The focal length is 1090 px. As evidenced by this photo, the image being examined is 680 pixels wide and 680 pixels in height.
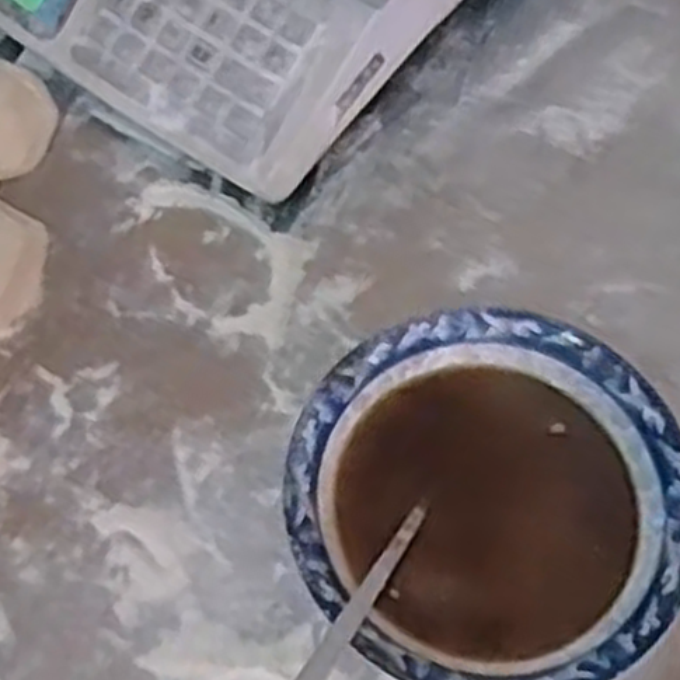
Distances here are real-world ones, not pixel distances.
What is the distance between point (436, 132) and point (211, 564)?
11.06 inches

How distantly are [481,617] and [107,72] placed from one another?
0.37m

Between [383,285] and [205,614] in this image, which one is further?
[383,285]

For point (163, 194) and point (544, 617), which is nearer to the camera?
point (544, 617)

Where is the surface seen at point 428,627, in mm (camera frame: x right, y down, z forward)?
(37, 121, 475)

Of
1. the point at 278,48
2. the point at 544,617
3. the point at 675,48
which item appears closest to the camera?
the point at 544,617

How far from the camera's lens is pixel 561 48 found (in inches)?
26.23

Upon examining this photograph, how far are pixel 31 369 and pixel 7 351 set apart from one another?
0.02 meters

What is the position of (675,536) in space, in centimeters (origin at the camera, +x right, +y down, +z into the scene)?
(14.3, 8.3, 47.6)

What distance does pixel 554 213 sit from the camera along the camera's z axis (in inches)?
23.92

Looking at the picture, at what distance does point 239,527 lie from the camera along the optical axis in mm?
535

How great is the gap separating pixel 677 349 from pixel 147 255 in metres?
0.29

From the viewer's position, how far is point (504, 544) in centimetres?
49.6

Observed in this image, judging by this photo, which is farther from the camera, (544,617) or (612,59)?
(612,59)

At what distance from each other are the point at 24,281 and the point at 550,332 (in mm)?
282

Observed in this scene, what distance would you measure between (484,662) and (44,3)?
0.45 meters

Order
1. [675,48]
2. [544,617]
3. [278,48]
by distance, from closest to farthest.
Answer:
[544,617], [278,48], [675,48]

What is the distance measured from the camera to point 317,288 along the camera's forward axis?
1.949 ft

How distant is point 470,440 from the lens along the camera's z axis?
517mm

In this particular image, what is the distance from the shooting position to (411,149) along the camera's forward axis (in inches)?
24.96

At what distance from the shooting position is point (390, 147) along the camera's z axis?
0.64 meters

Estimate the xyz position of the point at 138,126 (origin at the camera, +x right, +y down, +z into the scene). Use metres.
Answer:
(-0.122, -0.129, 0.647)

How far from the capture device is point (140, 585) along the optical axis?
0.52m
